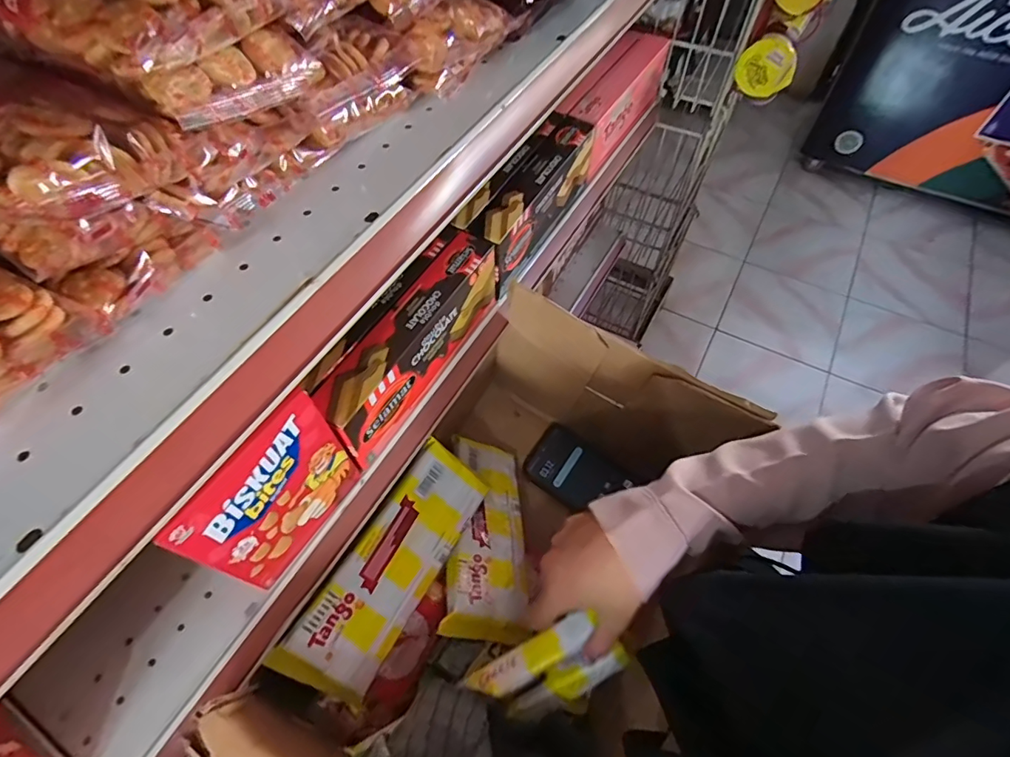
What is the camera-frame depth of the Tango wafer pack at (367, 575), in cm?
45.8
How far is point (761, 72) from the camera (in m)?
0.635
